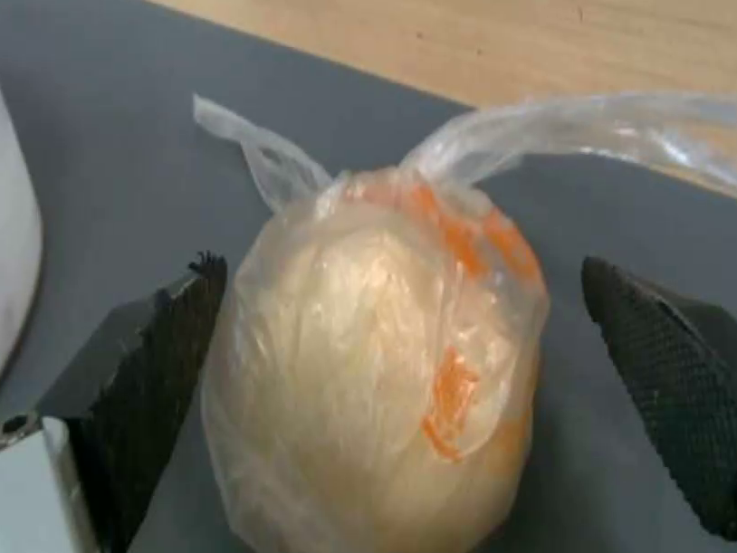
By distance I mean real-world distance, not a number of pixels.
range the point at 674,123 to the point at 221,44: 10 inches
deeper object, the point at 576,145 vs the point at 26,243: The point at 576,145
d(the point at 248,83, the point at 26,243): 5 inches
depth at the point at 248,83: 9 inches
